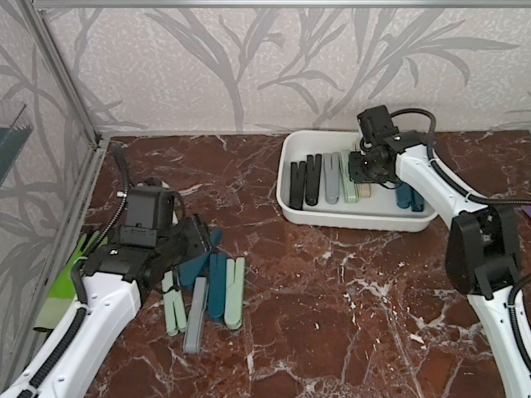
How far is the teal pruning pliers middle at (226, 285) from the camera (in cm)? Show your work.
Edge pixels: (225, 316), (227, 254)
Real size ~ 12.8 cm
Size in the image = sqrt((227 - 225)**2 + (316 - 254)**2) = 62 px
Focal length ~ 470 px
Depth = focal length * real size / size in the image = 470 * 12.8 / 62 = 97.0 cm
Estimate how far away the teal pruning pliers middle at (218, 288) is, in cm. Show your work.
Edge pixels: (218, 253), (218, 323)
Real size ~ 14.2 cm
Size in the image = 323 - 253 = 70 px
Depth = focal length * real size / size in the image = 470 * 14.2 / 70 = 95.3 cm
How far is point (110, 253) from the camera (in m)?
0.588
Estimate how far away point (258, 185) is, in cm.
113.4
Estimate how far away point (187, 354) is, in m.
0.867
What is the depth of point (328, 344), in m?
0.887
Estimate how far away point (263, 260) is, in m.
0.999
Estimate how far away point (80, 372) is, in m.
0.465
